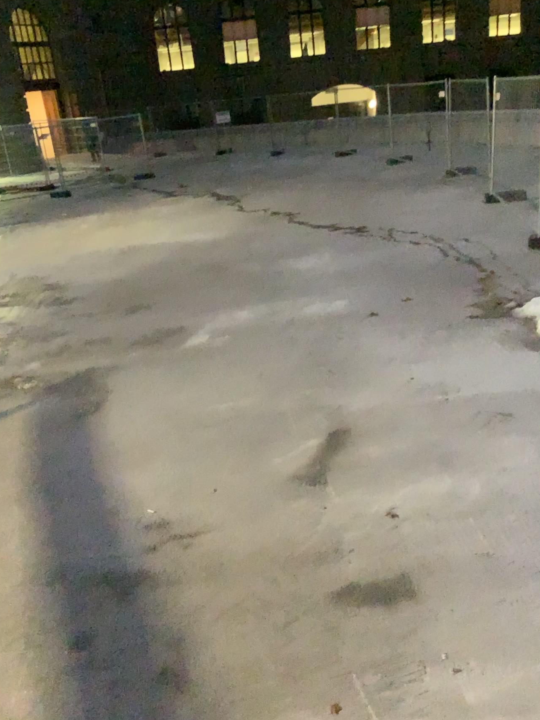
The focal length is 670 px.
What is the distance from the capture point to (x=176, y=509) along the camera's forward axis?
12.4 ft

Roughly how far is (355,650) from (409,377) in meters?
2.50

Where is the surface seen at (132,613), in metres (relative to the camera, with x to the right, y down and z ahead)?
(-0.63, 1.15, 3.06)

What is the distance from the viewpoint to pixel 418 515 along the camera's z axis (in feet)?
11.4

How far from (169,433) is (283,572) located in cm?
163

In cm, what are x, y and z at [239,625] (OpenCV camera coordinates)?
(-13, 116, 293)

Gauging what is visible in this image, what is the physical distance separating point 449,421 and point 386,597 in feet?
5.22

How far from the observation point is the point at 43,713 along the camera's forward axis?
262 centimetres

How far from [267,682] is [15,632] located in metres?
1.20

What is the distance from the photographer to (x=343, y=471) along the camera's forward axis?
393cm

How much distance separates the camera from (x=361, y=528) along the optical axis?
3.45 meters

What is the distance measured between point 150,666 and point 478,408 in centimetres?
264

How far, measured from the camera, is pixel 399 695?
2543 millimetres

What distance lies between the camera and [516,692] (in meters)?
2.50

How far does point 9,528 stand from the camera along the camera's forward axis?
12.3 feet

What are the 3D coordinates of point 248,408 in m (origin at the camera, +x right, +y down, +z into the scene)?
(-0.15, 0.35, 4.77)

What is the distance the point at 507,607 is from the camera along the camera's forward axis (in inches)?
113
